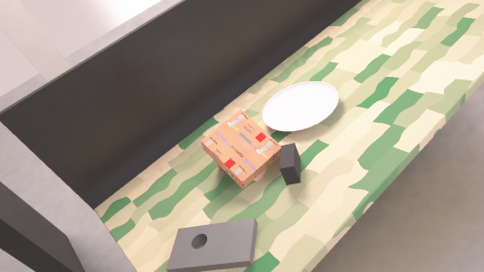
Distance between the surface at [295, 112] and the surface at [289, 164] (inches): 10.6 inches
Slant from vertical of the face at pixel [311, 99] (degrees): 90°
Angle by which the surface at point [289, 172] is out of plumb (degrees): 1°
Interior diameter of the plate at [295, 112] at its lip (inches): 8.7 inches
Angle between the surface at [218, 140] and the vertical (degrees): 60°
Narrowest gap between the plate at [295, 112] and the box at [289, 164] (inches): 3.4 inches
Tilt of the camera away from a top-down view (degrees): 54°
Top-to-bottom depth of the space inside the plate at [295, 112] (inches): 0.8 inches
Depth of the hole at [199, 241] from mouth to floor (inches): 0.7 inches
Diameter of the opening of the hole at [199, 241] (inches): 1.5 inches
